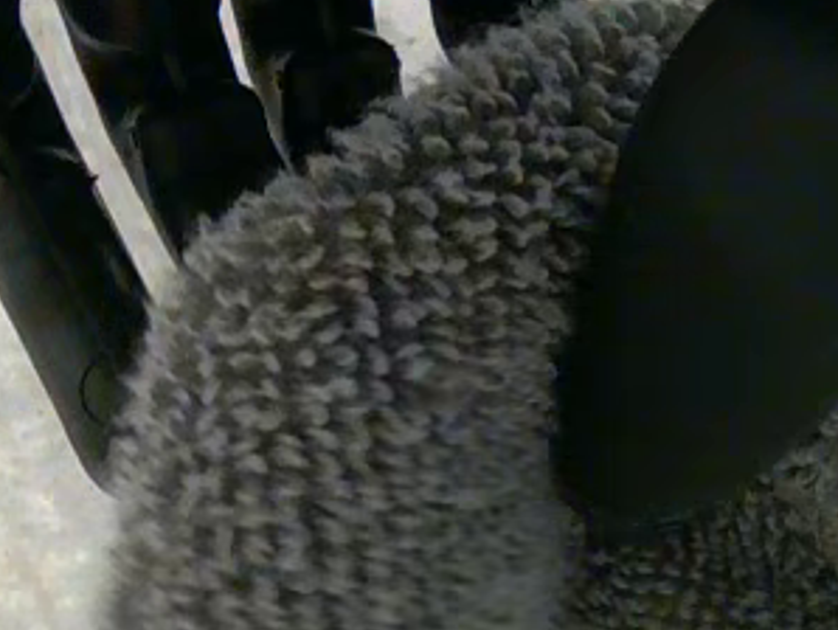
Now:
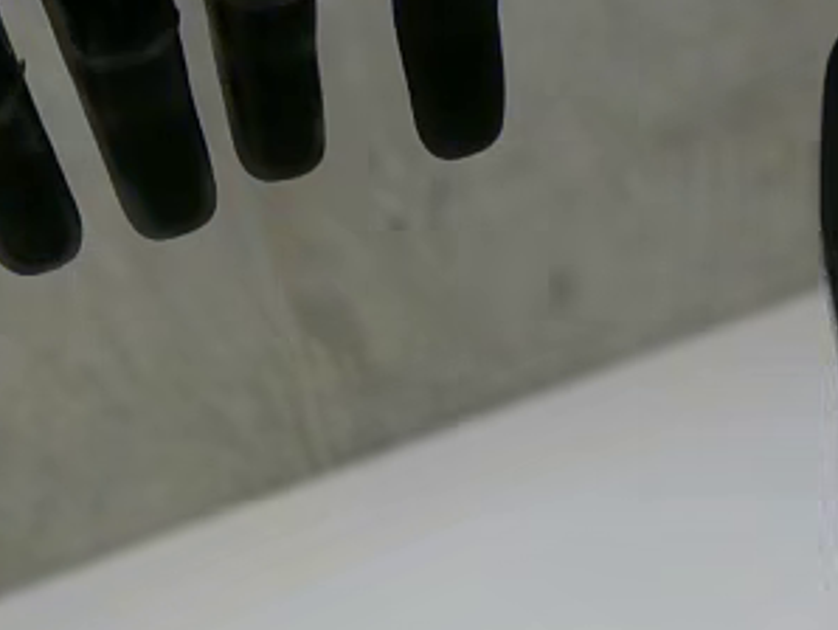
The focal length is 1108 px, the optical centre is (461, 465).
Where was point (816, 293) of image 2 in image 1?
hidden
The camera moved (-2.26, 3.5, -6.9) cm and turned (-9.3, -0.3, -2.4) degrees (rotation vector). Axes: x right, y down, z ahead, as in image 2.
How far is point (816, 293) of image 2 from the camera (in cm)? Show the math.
Match in image 1: hidden, so can't triangulate
Estimated depth ≈ 91.0 cm
